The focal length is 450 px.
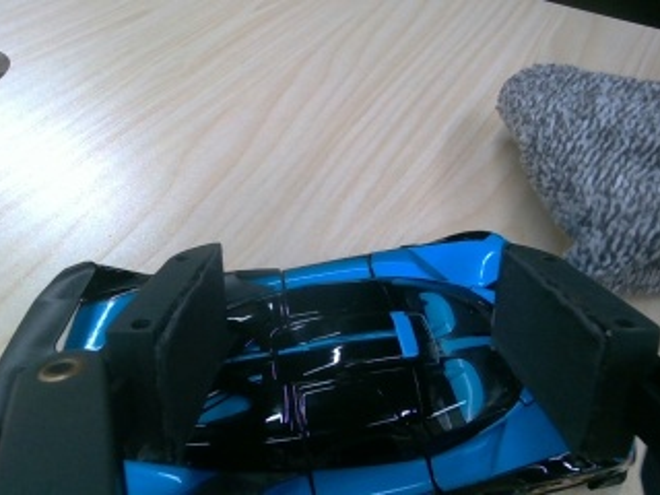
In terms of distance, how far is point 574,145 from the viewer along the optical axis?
0.474ft

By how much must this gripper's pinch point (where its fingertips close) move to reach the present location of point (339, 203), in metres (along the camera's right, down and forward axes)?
(-0.003, -0.025, 0.060)

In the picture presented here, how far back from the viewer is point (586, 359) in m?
0.068

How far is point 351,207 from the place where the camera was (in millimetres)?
172

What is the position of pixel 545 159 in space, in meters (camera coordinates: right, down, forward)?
(0.071, -0.029, 0.148)

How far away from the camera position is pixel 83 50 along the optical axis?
0.792 ft

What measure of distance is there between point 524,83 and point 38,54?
247 mm

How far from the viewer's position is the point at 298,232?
0.540 feet

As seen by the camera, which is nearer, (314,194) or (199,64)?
(314,194)

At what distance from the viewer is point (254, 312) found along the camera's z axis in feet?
0.310

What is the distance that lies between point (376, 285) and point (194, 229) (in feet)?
0.293

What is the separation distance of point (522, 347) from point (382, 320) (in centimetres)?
2.7

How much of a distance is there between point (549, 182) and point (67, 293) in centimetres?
14.1

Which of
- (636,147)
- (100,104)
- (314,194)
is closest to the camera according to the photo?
(636,147)

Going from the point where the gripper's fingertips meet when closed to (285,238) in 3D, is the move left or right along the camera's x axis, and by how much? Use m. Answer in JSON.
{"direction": "left", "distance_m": 0.023}

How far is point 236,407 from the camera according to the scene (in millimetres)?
83

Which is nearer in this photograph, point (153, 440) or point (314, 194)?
point (153, 440)

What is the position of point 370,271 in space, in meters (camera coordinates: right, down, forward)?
(0.009, 0.005, 0.103)

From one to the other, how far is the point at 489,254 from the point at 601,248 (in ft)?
0.156

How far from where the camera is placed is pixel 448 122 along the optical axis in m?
0.206

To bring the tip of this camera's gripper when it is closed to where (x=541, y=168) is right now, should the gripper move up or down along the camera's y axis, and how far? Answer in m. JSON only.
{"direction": "up", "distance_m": 0.034}

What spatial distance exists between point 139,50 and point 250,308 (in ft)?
0.688

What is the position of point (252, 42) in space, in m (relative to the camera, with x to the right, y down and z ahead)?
(-0.043, -0.115, 0.248)

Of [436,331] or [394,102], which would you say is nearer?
[436,331]

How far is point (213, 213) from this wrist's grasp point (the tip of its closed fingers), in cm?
7.8

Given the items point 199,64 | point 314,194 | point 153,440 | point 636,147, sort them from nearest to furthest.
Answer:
point 153,440, point 636,147, point 314,194, point 199,64

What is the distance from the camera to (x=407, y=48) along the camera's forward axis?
0.807ft
